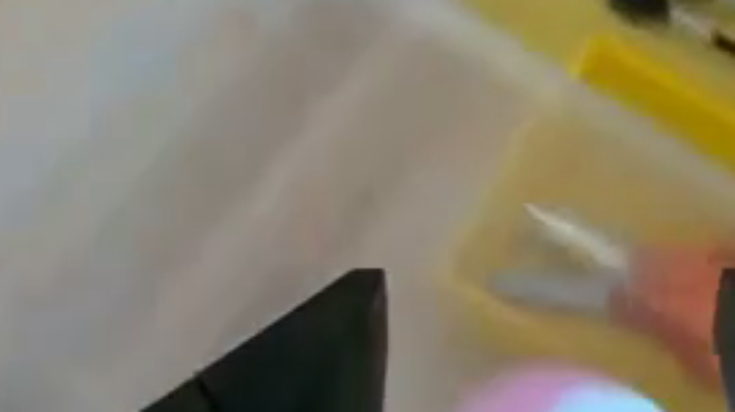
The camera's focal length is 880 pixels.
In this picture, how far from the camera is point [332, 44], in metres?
0.370 m
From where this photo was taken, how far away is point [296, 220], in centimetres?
33.6 cm
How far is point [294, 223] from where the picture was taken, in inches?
13.2 in
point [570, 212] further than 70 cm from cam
nope
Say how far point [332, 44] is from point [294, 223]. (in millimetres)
82 mm
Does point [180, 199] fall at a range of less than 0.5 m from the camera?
yep
